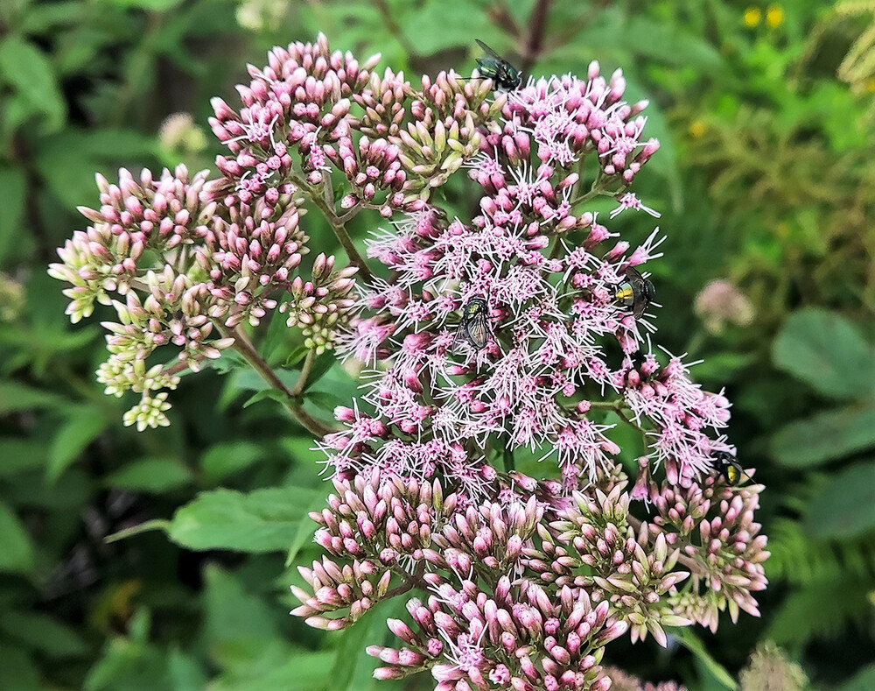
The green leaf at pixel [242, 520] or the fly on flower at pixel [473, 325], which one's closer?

It's the fly on flower.

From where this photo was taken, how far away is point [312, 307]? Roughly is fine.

Point [312, 307] sits about 18 cm away.

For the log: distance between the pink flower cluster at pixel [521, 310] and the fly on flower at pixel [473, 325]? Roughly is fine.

About 1 cm.

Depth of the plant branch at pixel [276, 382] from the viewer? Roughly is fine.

19 cm.

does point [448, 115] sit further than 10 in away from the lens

Nope

